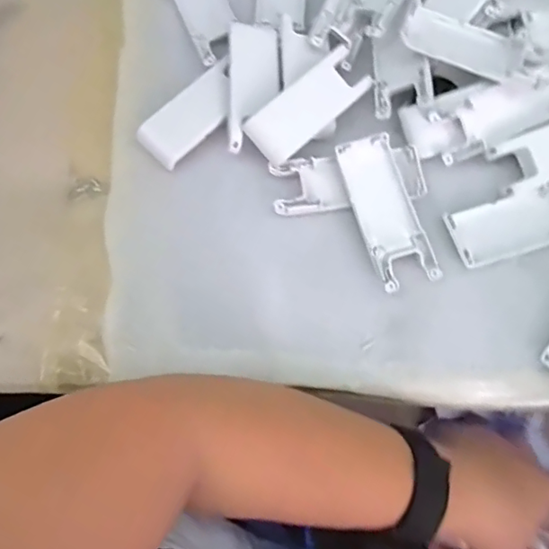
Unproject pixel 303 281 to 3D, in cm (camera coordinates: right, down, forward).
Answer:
(2.0, 0.4, 37.3)

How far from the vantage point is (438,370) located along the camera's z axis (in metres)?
0.365

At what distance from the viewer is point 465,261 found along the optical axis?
14.30 inches

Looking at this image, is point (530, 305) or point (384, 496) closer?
point (384, 496)

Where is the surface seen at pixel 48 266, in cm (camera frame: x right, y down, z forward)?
(-15.9, -0.6, 36.7)

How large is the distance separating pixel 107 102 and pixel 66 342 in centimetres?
17.9

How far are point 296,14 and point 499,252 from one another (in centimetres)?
23.9

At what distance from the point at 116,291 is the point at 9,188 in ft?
0.374

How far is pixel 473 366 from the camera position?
36.3 centimetres

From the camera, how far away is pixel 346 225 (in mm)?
374

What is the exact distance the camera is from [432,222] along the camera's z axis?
370mm

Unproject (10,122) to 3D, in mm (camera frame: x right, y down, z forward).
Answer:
(-198, -114, 380)

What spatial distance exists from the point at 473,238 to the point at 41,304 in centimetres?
29.8

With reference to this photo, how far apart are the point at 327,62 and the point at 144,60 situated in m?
0.141

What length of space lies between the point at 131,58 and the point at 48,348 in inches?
8.77

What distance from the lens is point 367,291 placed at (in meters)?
0.369

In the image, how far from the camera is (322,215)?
37.4 cm

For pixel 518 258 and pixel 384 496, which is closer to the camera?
pixel 384 496

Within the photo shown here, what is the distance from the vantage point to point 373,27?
37.6 cm

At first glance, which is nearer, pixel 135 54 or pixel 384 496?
pixel 384 496

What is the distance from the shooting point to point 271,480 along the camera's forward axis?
30.3 centimetres
